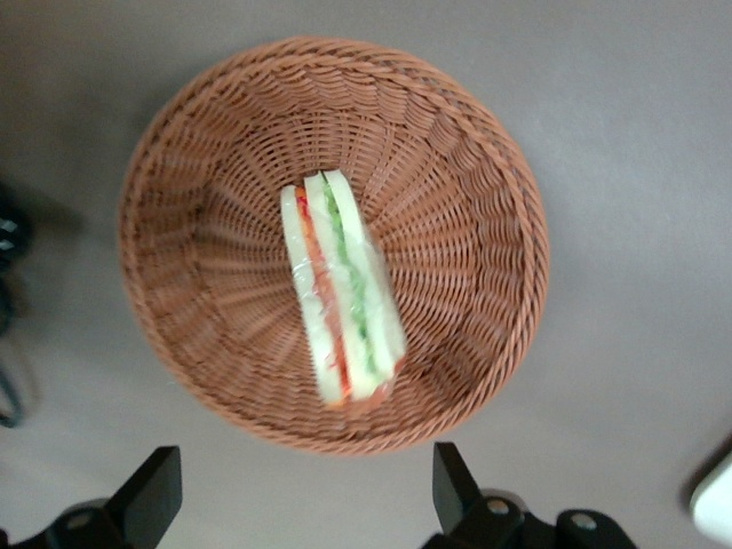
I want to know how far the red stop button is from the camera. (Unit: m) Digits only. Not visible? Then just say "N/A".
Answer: N/A
Any sandwich in view? (Y/N)
Answer: Y
Can you see the basket? (Y/N)
Answer: Y
